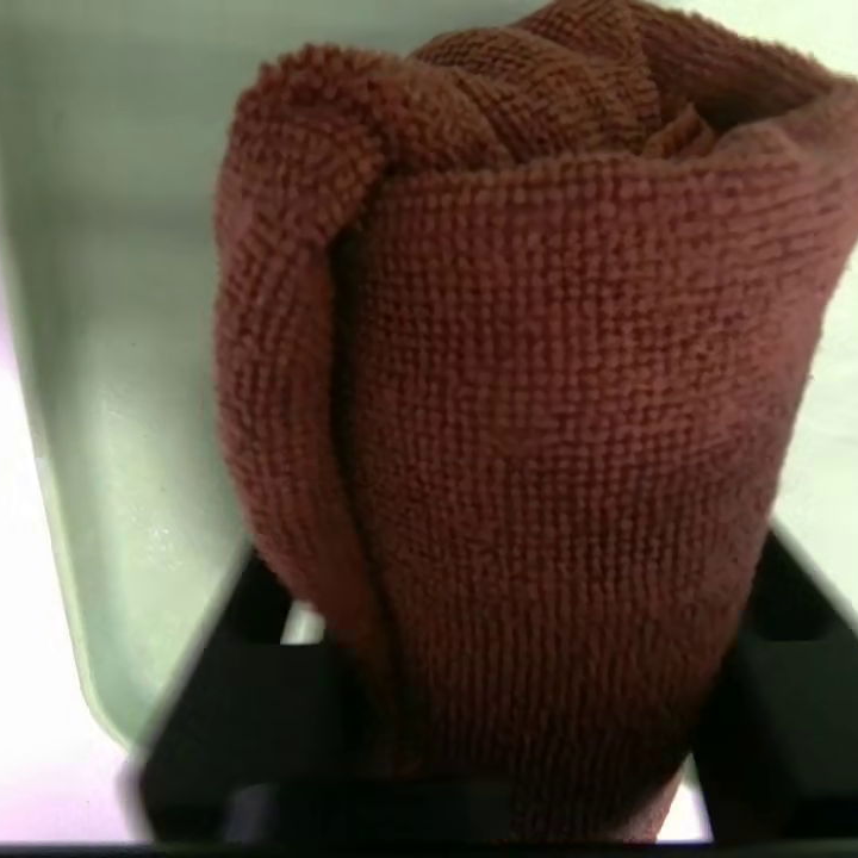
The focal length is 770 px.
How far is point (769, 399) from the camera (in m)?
0.081
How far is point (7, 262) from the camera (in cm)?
13.0
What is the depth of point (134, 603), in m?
0.167
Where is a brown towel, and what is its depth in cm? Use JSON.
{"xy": [546, 206], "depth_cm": 7.1}
